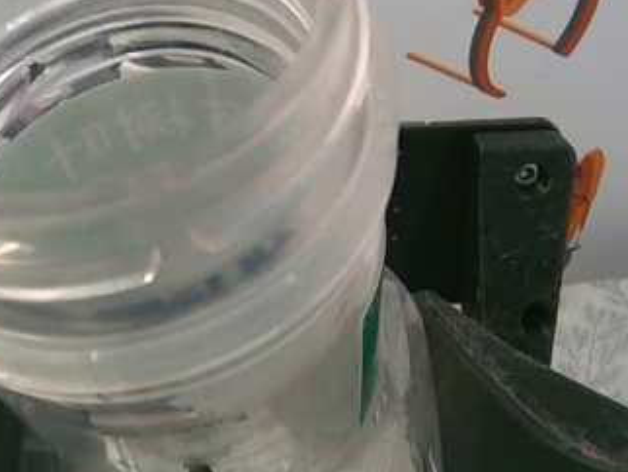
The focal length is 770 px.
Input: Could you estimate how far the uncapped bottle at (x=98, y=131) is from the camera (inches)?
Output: 4.3 inches
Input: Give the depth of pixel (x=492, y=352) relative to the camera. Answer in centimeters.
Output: 11.1 centimeters
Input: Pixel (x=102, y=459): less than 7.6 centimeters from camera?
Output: No
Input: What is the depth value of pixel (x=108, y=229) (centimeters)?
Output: 7.1 centimeters
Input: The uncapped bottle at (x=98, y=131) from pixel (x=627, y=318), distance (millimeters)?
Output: 692 millimeters
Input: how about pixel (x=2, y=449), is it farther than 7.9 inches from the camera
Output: No
